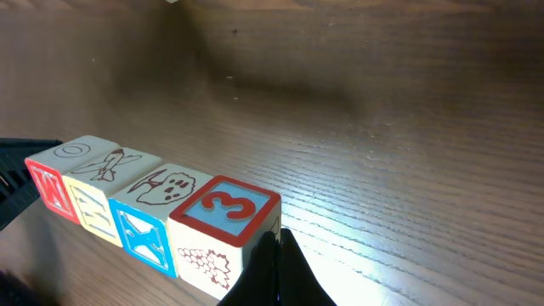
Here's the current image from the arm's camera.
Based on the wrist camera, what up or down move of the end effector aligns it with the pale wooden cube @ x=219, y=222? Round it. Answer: Go 1 cm up.
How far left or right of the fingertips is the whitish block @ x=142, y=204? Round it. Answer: It's 5 cm left.
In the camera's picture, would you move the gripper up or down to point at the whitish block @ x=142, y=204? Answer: Camera frame says up.
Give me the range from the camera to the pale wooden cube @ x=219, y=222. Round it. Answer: Maybe 9 cm.
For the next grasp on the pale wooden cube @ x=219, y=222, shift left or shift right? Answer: Left, no doubt.
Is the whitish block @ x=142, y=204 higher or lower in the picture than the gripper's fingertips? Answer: The whitish block @ x=142, y=204 is higher in the picture.
